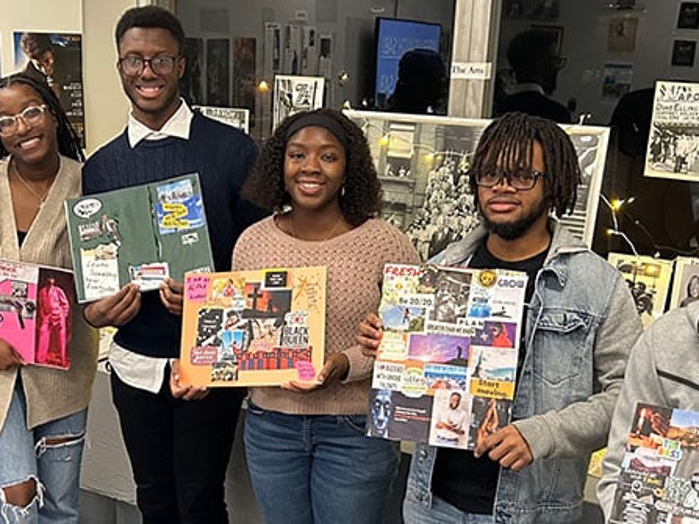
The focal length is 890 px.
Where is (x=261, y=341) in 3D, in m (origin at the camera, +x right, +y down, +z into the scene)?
(-0.20, 0.18, 2.03)

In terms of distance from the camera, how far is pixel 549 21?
2691 millimetres

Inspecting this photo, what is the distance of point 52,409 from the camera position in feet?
7.24

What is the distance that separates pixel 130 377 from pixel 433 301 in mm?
878

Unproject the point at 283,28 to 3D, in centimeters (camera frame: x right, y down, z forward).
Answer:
(-24, -86, 325)

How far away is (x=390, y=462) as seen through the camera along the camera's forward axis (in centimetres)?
210

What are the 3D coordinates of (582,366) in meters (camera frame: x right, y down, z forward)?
(0.45, 0.20, 1.76)

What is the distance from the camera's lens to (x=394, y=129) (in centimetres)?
283

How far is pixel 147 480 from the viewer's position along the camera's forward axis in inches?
91.9

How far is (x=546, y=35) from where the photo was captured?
2.70 m

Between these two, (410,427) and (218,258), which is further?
(218,258)

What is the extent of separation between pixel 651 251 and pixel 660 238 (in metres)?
0.04

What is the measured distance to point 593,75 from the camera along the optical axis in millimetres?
2631

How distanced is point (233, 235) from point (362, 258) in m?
0.42

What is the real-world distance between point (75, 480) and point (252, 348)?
705mm

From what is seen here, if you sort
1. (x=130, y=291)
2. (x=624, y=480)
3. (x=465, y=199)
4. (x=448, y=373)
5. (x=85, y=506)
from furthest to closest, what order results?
(x=85, y=506) > (x=465, y=199) > (x=130, y=291) > (x=448, y=373) > (x=624, y=480)

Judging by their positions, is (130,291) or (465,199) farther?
(465,199)

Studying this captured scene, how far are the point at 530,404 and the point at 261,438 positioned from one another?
2.17 feet

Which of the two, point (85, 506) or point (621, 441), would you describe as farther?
point (85, 506)

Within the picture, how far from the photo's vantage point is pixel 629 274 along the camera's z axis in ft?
8.43

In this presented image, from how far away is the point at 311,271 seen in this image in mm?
1974

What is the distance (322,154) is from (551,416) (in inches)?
29.7

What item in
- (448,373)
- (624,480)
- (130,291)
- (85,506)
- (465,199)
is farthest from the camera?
(85,506)
